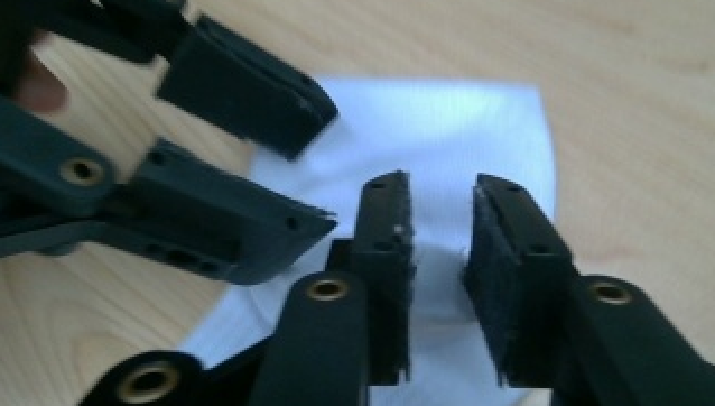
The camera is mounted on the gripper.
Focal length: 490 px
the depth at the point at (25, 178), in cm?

around 8.3 cm

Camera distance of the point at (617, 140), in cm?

around 16.8 cm

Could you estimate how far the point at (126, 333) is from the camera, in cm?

around 14.5 cm

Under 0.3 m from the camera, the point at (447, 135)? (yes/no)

yes

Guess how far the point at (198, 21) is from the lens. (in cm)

around 13.0 cm

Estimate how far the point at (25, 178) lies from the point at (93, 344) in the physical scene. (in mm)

around 77 mm

